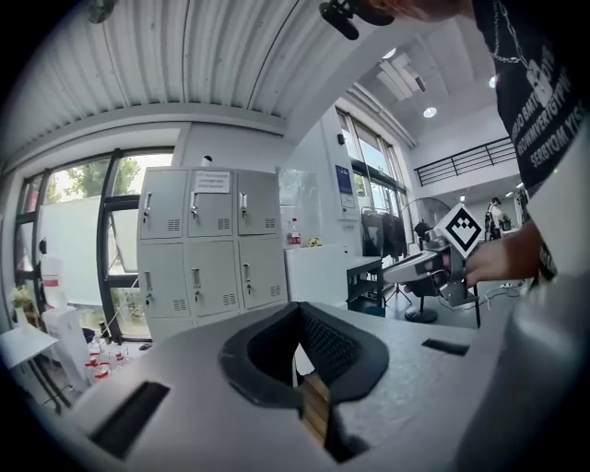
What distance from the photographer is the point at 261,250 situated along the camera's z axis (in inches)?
34.46

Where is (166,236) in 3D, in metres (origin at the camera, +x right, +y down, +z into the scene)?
(-0.727, 0.007, 0.616)

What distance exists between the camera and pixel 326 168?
1882 millimetres

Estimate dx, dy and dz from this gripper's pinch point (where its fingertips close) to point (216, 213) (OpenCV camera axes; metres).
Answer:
(-0.488, -0.185, 0.657)

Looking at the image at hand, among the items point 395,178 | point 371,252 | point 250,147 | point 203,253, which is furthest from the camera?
point 395,178

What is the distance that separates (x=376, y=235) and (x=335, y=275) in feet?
4.397

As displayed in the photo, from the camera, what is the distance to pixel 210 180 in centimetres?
76.3

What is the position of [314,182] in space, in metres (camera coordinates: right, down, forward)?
(0.175, -0.500, 1.253)

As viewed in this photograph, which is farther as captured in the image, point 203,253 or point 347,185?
point 347,185

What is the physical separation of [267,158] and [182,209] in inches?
44.29

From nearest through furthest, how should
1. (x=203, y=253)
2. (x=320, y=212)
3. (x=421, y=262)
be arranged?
1. (x=421, y=262)
2. (x=203, y=253)
3. (x=320, y=212)

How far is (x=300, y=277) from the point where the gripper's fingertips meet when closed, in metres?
0.842

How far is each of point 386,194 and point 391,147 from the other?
2882 mm

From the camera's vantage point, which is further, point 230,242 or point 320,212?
point 320,212

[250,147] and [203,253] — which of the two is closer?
[203,253]

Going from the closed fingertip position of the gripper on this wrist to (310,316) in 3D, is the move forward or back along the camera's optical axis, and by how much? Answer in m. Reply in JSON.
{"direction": "back", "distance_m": 0.021}

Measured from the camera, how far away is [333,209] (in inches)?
72.44

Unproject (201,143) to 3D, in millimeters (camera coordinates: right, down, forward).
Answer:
(-977, -951, 1122)

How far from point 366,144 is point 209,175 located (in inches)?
165.24

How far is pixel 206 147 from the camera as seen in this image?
114.7 cm

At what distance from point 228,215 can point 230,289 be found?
0.447 meters

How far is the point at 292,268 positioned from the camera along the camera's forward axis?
2.991ft

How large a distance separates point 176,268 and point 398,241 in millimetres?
2587

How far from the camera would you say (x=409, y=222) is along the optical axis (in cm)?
413.6

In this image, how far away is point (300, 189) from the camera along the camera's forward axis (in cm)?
116.9

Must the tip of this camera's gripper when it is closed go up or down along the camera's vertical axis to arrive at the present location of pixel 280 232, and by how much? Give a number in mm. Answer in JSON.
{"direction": "up", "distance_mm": 70}

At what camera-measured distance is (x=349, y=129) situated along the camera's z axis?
297.8 cm
